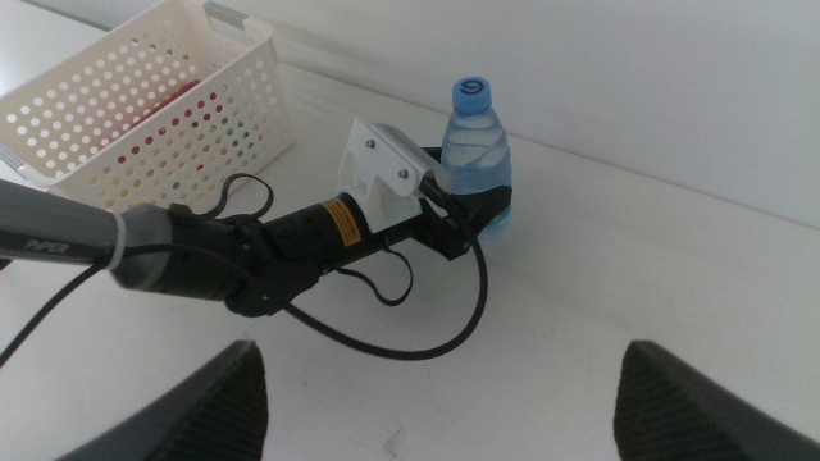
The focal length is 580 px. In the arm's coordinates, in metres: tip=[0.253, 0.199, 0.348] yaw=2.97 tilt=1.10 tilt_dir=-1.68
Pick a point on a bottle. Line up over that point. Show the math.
Bottle: at (474, 142)
Going straight down, the gripper lands: below the picture
Error right in the picture ~ 0.020 m
Error up in the picture ~ 0.316 m
Picture right, in the arm's axes = (cos(yaw), sin(yaw)) = (cos(2.97), sin(2.97)) = (-0.985, 0.171)
Picture up, in the arm's axes = (-sin(yaw), cos(yaw)) = (-0.171, -0.985)
Move = error right * picture right + error up * picture up = 0.020 * (-0.985, 0.171) + 0.316 * (-0.171, -0.985) = (-0.074, -0.308) m
Target = tip + move = (0.253, 0.199) + (-0.074, -0.308) = (0.179, -0.109) m
Length of the move = sqrt((-0.074)**2 + (-0.308)**2) = 0.317 m
Lined up before moving (within 0.02 m)? 0.317 >= 0.02, so no
